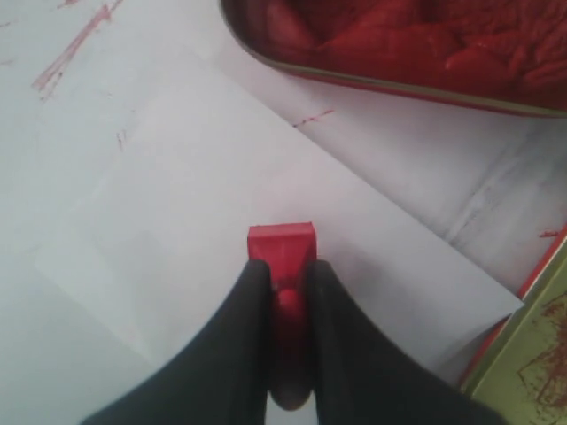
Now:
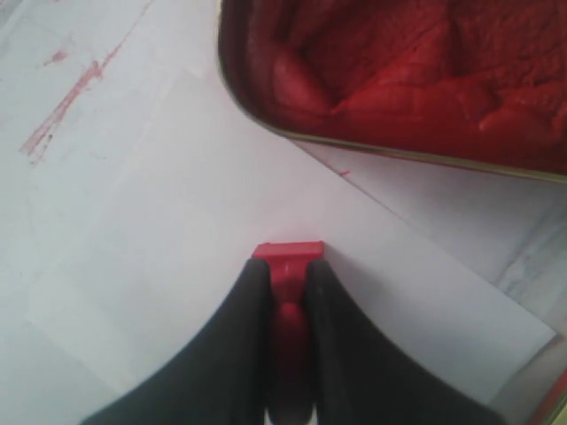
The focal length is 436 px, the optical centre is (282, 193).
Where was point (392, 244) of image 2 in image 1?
[367, 209]
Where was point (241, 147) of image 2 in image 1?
[257, 135]
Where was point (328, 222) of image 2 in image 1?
[320, 192]
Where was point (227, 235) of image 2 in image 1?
[245, 202]
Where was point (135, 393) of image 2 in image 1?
on the gripper
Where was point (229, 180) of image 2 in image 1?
[248, 160]
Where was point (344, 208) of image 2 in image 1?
[332, 181]
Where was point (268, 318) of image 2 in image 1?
on the gripper
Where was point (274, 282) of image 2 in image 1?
moved
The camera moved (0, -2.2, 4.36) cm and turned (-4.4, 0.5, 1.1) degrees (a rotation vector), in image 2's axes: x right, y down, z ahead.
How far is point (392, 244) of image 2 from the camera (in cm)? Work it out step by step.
Same point in image 1: (367, 209)
Lens distortion: small
Without the rotation = (367, 209) rotated by (4.4, -0.5, -1.1) degrees = (363, 174)
Shift in y = 174 - 244 = -70 px
Pixels from centre = 174 - 193 = -19 px
Depth = (focal length · move down - pixels from centre · move ahead) / shift = (436 · (-2.2) - (-19) · 4.36) / (-70) = (-959.2 - (-82.84)) / (-70) = -876.36 / (-70) = 12.5 cm
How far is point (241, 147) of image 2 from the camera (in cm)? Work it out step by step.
Same point in image 1: (257, 135)
Lens distortion: small
Without the rotation = (257, 135) rotated by (4.4, -0.5, -1.1) degrees = (251, 101)
Shift in y = 101 - 147 = -46 px
Pixels from centre = 101 - 193 = -92 px
Depth = (focal length · move down - pixels from centre · move ahead) / shift = (436 · (-2.2) - (-92) · 4.36) / (-46) = (-959.2 - (-401.12)) / (-46) = -558.08 / (-46) = 12.1 cm
